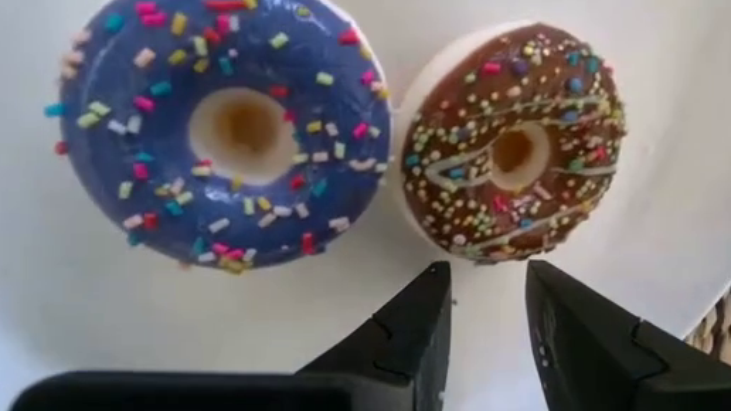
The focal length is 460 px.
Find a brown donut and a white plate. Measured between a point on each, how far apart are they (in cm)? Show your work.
Brown donut: at (517, 131), depth ~ 9.7 cm
White plate: at (718, 19), depth ~ 11.2 cm
Difference across the image ~ 6.1 cm
Depth difference = 11.2 - 9.7 = 1.5 cm
Total distance = sqrt(difference across the image**2 + depth difference**2) = sqrt(6.1**2 + 1.5**2) = 6.3 cm
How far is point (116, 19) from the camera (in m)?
0.061
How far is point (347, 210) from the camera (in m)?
0.083
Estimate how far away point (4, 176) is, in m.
0.074
